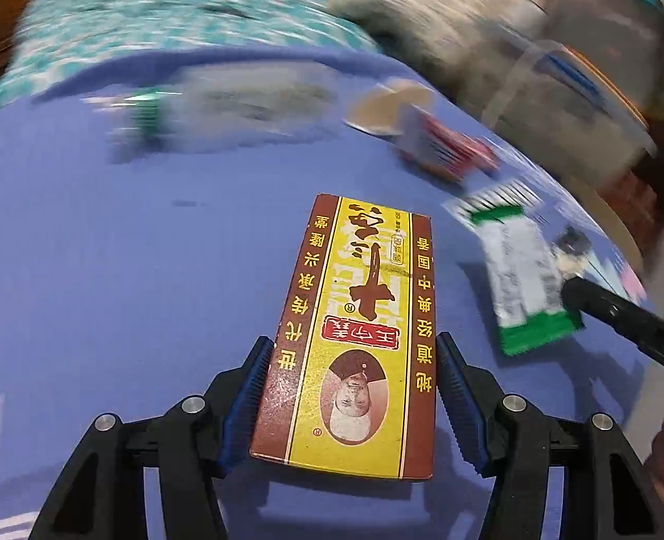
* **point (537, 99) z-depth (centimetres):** 48.9
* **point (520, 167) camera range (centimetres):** 36.6
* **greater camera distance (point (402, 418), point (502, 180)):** point (502, 180)
